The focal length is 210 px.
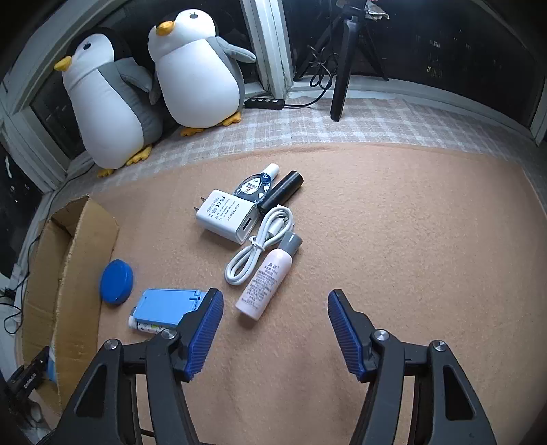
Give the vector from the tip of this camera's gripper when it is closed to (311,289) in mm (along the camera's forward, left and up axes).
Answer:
(28, -27, -3)

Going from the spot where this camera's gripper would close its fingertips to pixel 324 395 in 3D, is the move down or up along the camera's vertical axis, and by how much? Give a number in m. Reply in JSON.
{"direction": "down", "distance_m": 0.075}

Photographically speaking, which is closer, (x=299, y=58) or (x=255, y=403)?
(x=255, y=403)

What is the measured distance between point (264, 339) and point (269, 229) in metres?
0.086

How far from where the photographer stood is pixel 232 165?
23.7 centimetres

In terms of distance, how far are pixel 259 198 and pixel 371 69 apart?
36.6 centimetres

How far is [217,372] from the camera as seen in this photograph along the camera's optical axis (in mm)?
136

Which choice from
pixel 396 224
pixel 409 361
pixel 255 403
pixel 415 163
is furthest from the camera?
pixel 415 163

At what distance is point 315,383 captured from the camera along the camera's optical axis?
0.402 feet

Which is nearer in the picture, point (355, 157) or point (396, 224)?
point (396, 224)

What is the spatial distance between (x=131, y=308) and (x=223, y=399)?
0.417 ft

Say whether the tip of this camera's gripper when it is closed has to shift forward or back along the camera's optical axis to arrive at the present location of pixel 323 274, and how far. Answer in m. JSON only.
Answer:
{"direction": "forward", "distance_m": 0.032}

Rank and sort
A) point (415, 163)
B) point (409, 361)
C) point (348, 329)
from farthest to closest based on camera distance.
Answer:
point (415, 163), point (348, 329), point (409, 361)

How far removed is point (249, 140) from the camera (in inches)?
10.24

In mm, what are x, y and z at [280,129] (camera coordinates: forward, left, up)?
(262, -9, 147)

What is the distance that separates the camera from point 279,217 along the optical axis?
0.579 ft

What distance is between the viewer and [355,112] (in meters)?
0.265

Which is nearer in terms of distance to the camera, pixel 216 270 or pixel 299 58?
pixel 216 270

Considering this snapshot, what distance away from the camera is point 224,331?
0.151m

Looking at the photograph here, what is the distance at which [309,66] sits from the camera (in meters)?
0.279

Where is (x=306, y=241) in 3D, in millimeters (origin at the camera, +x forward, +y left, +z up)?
(176, -27, -3)

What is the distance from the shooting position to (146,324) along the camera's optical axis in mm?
148

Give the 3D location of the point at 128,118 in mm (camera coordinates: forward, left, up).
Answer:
(238, 233, 192)

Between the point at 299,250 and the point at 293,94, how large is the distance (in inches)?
11.55

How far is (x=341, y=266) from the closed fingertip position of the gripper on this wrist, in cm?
6.3

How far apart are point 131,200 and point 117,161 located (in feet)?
0.392

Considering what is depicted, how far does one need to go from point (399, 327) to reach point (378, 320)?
0.019 meters
